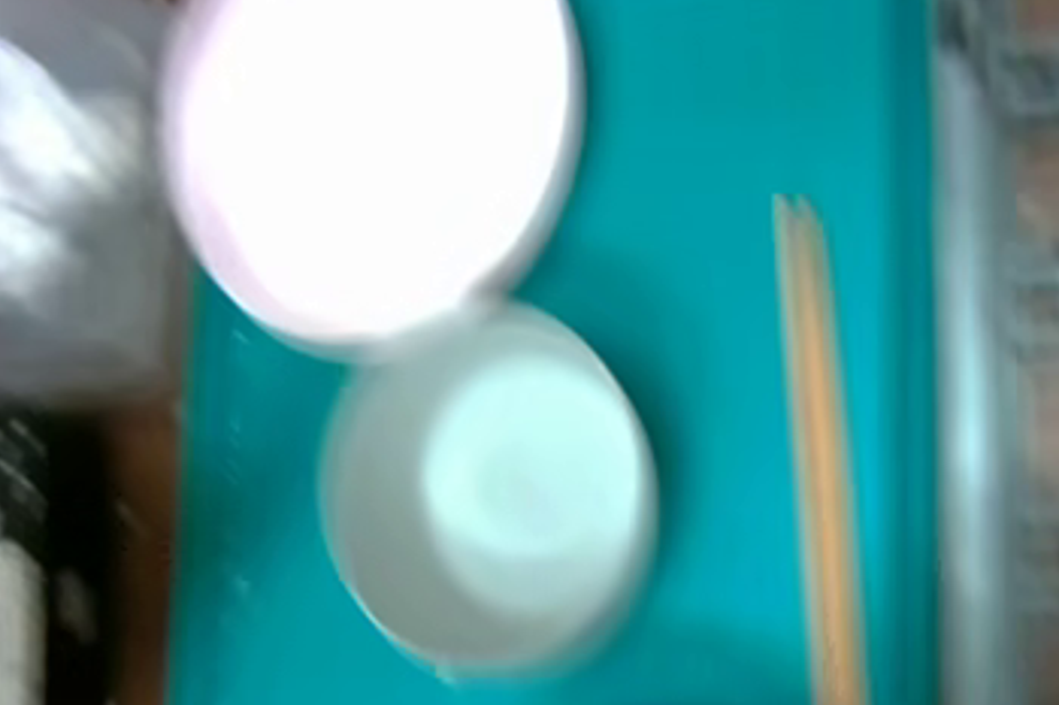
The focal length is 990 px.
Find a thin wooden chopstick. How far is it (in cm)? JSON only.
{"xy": [821, 434], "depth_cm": 32.5}
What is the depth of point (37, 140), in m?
0.441
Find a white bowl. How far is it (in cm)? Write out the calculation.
Pixel: (485, 467)
Edge pixels: (411, 339), (566, 651)
Apparent size = √((566 - 411)² + (651 - 339)²) = 348 px
Physical size ≈ 12.3 cm
Depth = focal length × physical size / apparent size = 990 × 12.3 / 348 = 35.0 cm
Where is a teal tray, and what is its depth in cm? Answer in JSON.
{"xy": [754, 13], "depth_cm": 34.5}
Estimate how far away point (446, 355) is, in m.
0.355
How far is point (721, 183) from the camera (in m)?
0.346
